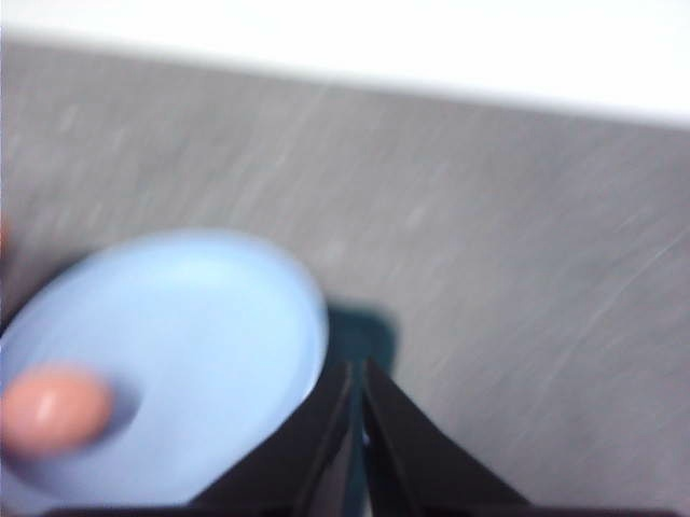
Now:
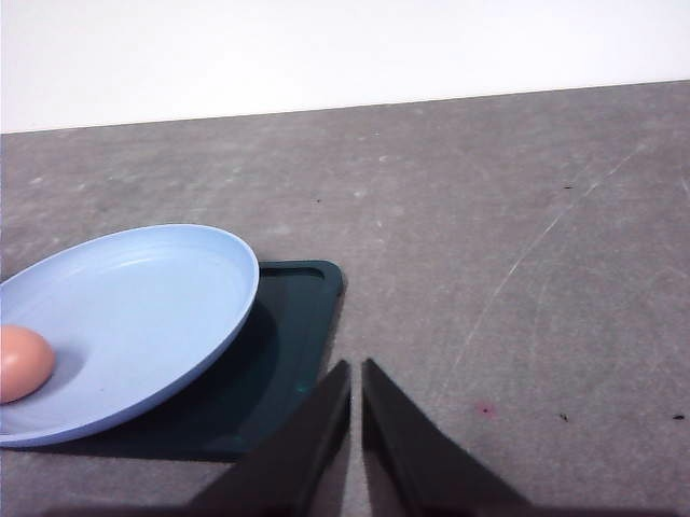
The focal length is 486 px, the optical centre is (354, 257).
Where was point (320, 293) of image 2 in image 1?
[375, 352]
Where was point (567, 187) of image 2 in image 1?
[627, 258]
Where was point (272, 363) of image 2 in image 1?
hidden
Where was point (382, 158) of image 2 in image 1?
[438, 170]
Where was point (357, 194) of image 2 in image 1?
[412, 217]
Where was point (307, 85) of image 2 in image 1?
[365, 53]
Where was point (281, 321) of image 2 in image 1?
hidden
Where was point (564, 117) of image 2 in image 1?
[630, 155]
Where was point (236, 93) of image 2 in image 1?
[287, 44]
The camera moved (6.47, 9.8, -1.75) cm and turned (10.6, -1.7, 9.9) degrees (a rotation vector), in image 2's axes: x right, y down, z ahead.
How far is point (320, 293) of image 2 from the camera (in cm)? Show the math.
Same point in image 1: (375, 352)
Lens distortion: small
Corrected for the turn = (375, 352) rotated by (-10.6, 1.7, -9.9) degrees = (416, 443)
Shift in y = 443 - 293 = 150 px
Pixels from centre = 443 - 257 = 186 px
Depth = (focal length * move down - pixels from centre * move ahead) / shift = (486 * 9.8 - 186 * (-1.75)) / 150 = (4762.8 - (-325.5)) / 150 = 5088.3 / 150 = 33.9 cm
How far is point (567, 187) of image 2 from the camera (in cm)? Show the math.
Same point in image 1: (627, 258)
Lens distortion: small
Corrected for the turn = (627, 258) rotated by (-10.6, 1.7, -9.9) degrees = (653, 299)
Shift in y = 299 - 187 = 112 px
Pixels from centre = 299 - 257 = 42 px
Depth = (focal length * move down - pixels from centre * move ahead) / shift = (486 * 9.8 - 42 * (-1.75)) / 112 = (4762.8 - (-73.5)) / 112 = 4836.3 / 112 = 43.2 cm
